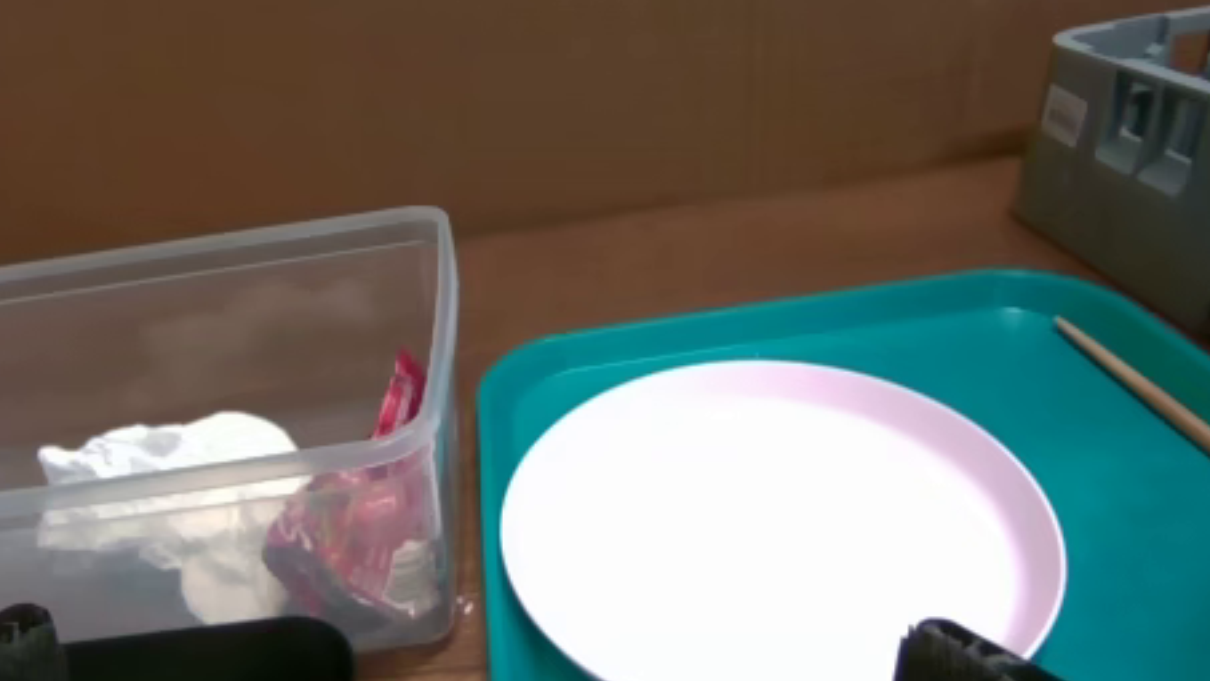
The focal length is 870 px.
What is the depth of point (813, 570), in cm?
30.2
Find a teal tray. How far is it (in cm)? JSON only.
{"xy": [1195, 626], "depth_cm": 26.5}
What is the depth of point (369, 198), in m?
0.61
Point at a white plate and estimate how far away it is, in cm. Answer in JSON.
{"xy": [767, 508], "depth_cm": 33.0}
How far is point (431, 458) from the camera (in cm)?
26.0
